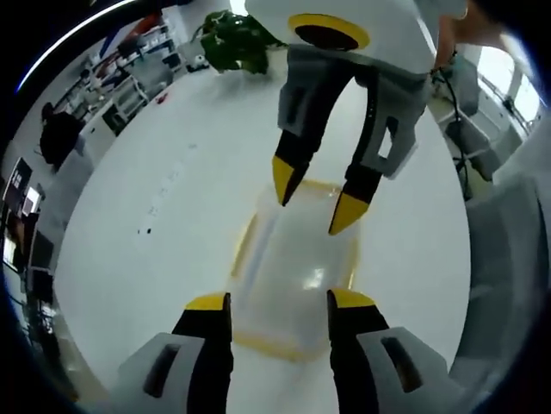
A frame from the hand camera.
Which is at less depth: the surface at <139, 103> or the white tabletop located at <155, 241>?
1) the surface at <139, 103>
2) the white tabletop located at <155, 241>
2
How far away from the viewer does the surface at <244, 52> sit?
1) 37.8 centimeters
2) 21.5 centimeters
1
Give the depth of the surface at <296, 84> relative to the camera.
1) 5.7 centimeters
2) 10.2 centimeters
2
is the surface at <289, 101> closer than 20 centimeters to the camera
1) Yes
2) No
1
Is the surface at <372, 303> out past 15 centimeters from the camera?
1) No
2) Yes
1
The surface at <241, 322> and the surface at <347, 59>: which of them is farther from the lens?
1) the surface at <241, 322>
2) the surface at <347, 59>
1
